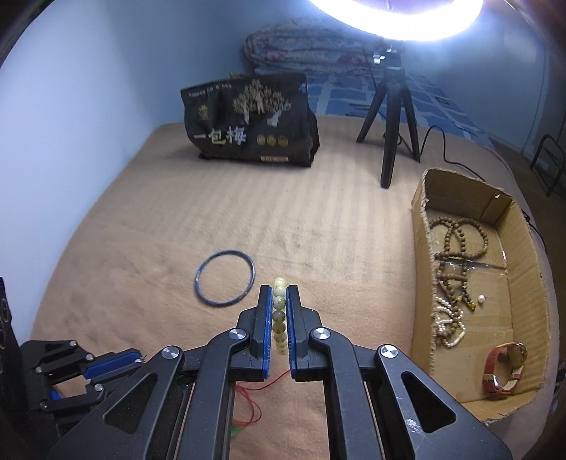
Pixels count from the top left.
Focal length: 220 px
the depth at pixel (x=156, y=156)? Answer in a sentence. The z-distance from the camera to pixel (x=156, y=156) is 44.6 cm.
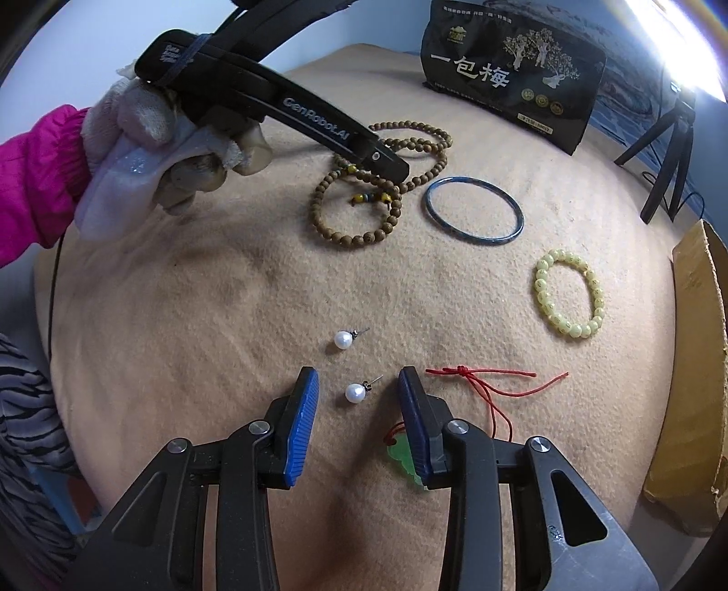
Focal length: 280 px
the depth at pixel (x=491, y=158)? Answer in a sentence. The z-distance from the camera to pixel (x=491, y=158) is 20.3 cm.
